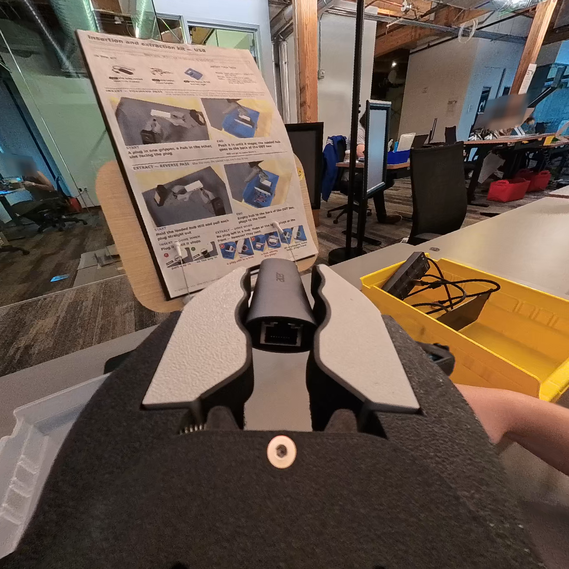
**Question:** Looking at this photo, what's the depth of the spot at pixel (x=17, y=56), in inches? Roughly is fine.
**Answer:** 170 inches

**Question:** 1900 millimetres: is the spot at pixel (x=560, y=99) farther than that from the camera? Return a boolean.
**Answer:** true

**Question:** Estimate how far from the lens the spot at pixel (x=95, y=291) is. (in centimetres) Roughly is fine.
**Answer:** 224 centimetres

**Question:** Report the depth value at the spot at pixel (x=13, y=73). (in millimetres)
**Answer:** 4424 millimetres

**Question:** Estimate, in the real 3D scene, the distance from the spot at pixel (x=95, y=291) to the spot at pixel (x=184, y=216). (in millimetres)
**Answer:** 2472 millimetres

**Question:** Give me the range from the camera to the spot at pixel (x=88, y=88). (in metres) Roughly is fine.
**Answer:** 4.93 metres

